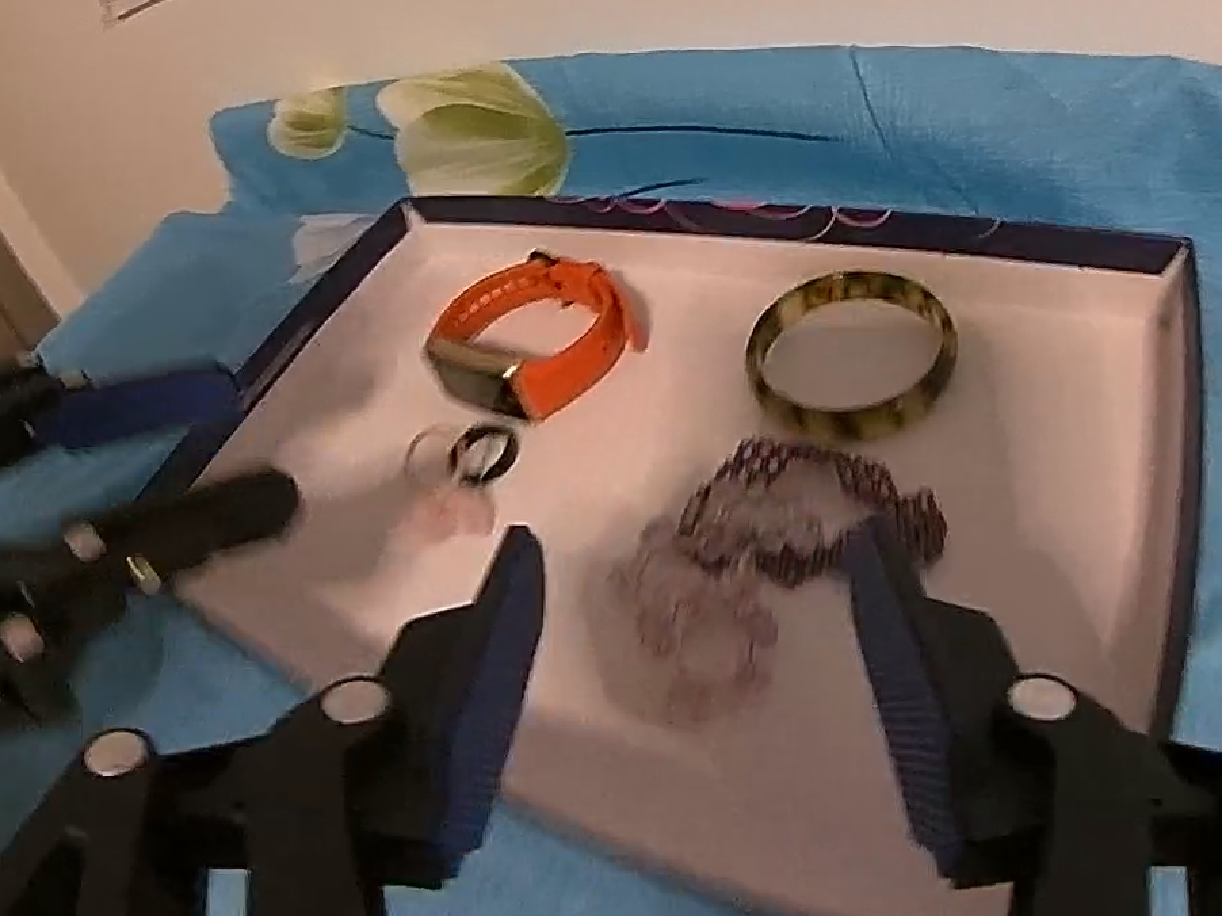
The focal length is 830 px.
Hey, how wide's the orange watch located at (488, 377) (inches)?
2.5 in.

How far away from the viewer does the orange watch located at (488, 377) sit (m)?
0.245 m.

